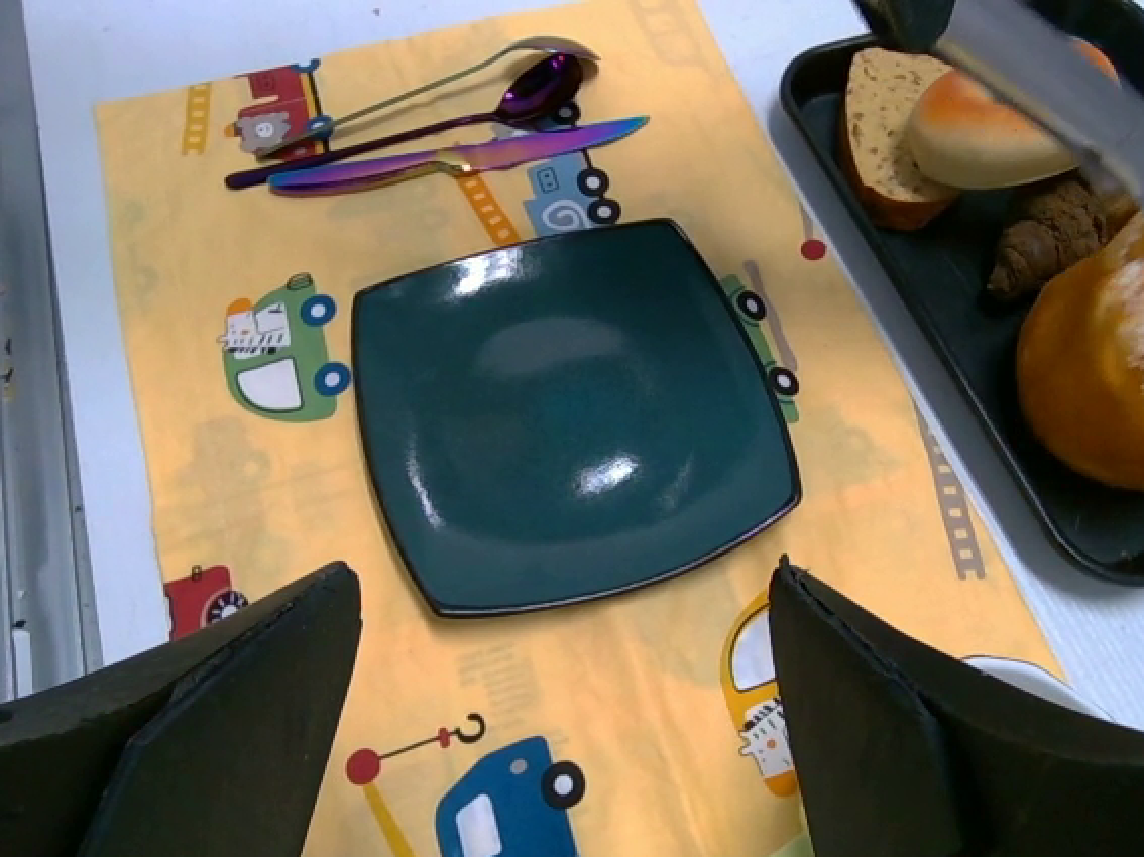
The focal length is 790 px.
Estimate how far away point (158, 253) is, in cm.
41.7
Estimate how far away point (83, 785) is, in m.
0.07
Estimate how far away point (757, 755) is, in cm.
32.4
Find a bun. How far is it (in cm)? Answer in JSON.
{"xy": [967, 140], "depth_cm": 37.6}
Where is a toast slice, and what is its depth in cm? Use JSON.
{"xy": [904, 200], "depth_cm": 41.1}
